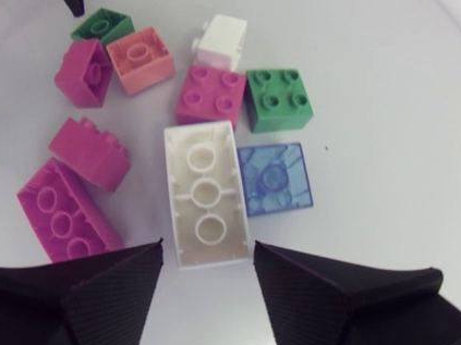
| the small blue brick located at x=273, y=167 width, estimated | 3.0 cm. |
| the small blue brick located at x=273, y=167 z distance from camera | 11.0 cm. |
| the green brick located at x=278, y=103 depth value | 11.5 cm. |
